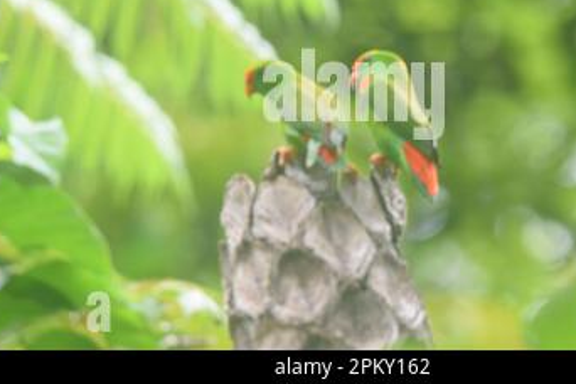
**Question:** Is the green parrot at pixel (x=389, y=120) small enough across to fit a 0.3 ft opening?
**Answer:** yes

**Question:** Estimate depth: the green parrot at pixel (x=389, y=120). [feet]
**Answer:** 7 ft

